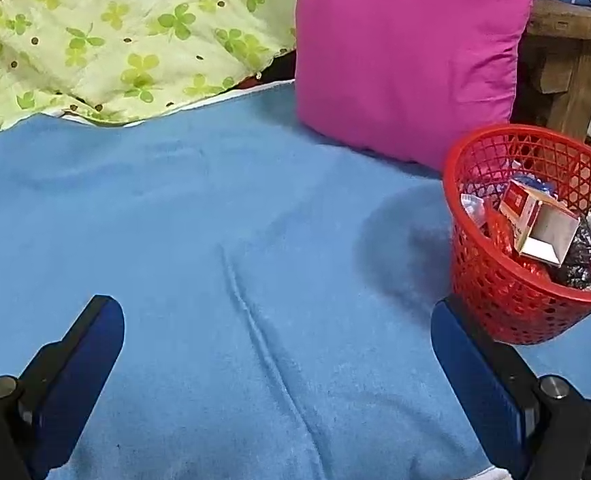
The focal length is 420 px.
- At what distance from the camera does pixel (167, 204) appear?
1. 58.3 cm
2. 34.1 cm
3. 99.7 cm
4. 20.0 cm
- 1
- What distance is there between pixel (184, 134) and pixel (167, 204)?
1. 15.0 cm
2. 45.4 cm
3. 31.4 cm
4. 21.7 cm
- 4
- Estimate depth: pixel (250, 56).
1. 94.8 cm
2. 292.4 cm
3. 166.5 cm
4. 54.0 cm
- 1
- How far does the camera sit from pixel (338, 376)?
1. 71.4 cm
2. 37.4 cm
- 2
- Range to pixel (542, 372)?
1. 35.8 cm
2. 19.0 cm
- 1
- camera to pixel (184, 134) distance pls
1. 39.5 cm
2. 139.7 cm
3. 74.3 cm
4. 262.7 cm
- 3
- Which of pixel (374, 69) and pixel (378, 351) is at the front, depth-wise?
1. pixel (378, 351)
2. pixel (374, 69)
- 1
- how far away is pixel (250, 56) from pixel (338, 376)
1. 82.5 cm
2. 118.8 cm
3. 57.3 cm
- 1
